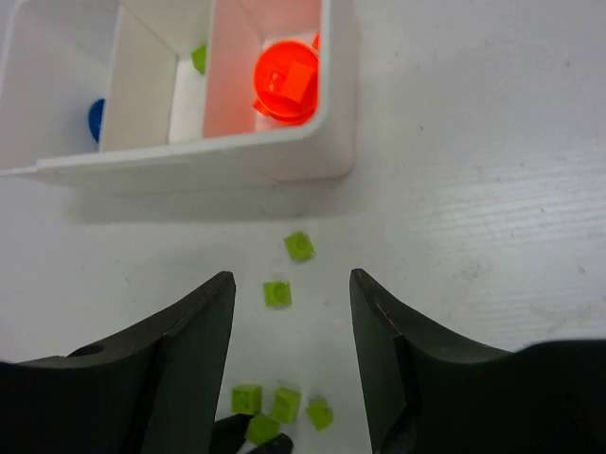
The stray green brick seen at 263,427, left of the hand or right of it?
left
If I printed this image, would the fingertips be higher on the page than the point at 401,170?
no
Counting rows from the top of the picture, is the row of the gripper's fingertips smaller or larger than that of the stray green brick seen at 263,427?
smaller
